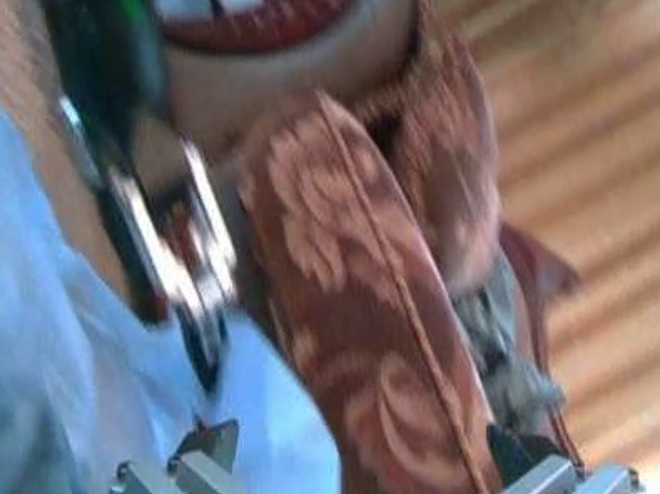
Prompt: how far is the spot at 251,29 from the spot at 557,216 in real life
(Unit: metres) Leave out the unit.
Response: 1.814

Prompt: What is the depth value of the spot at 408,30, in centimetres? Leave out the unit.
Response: 89.9

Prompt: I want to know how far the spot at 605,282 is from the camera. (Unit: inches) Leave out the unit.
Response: 87.0

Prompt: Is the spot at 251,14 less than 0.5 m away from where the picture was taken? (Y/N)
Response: N

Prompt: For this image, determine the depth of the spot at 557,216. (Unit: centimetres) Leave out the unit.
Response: 234.2

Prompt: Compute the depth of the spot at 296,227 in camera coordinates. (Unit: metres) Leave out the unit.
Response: 0.711

